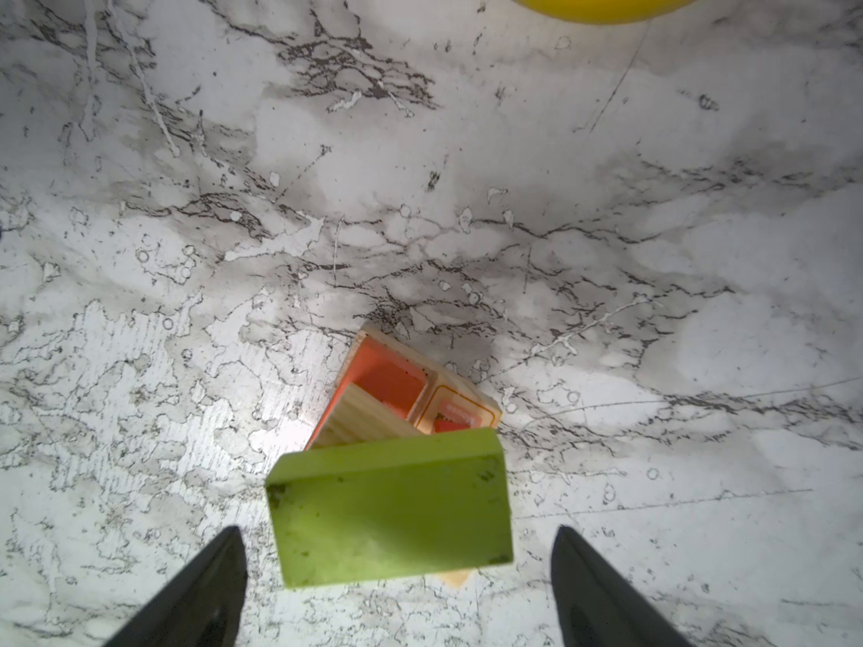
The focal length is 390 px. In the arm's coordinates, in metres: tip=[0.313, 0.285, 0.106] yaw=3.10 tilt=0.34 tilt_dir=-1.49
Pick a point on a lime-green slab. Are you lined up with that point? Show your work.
Lime-green slab: at (390, 507)
Where the gripper would land: (397, 539)
Offset right in the picture ≈ -0.002 m
Offset up in the picture ≈ 0.009 m
Picture right, in the arm's axes = (cos(yaw), sin(yaw)) = (cos(3.10), sin(3.10)) = (-0.999, 0.042)
Picture up, in the arm's axes = (-sin(yaw), cos(yaw)) = (-0.042, -0.999)
Move = offset right × picture right + offset up × picture up = -0.002 × (-0.999, 0.042) + 0.009 × (-0.042, -0.999) = (0.002, -0.009) m
Target = tip + move = (0.313, 0.285) + (0.002, -0.009) = (0.315, 0.276) m
Distance to move = √(0.002² + (-0.009)²) = 0.009 m
Lined up (within 0.02 m)? 0.009 < 0.02, so yes
